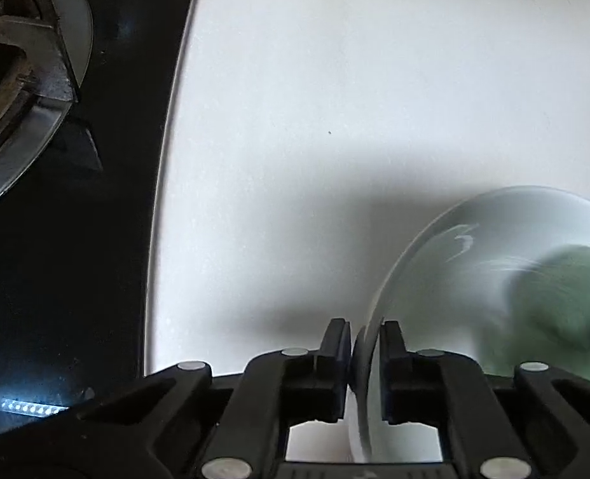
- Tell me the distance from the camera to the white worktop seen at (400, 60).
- 27.1 cm.
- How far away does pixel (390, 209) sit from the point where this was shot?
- 23.4 cm.
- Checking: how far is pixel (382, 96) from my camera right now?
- 25.9 cm.
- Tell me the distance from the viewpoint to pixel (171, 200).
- 21.9 cm.
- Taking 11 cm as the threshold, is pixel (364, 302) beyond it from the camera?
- Yes.
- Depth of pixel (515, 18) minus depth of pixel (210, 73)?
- 6.3 cm.
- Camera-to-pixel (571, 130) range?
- 27.7 cm.
